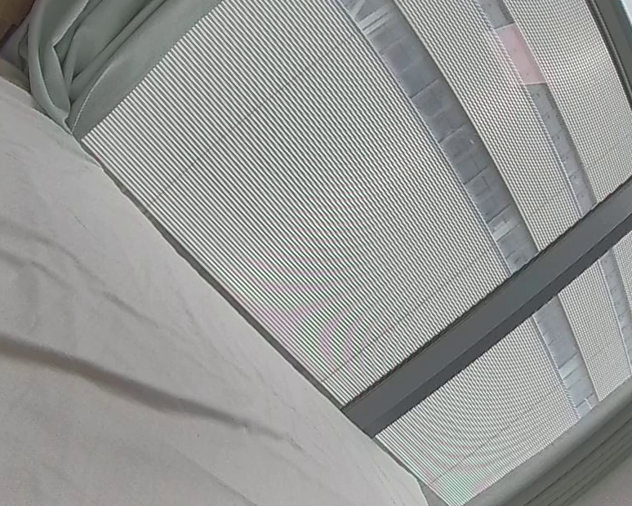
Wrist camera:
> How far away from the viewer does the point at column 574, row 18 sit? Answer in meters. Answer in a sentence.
The point at column 574, row 18 has a depth from the camera of 1.254 m.
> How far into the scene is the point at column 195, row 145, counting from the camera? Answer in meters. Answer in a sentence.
The point at column 195, row 145 lies at roughly 1.150 m from the camera.
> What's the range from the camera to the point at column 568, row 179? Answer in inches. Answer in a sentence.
The estimated depth of the point at column 568, row 179 from the camera is 56.4 in.
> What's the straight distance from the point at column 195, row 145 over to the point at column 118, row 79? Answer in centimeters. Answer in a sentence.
distance from the point at column 195, row 145 to the point at column 118, row 79 is roughly 26.7 cm
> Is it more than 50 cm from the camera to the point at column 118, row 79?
yes
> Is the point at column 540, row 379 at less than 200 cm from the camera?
yes
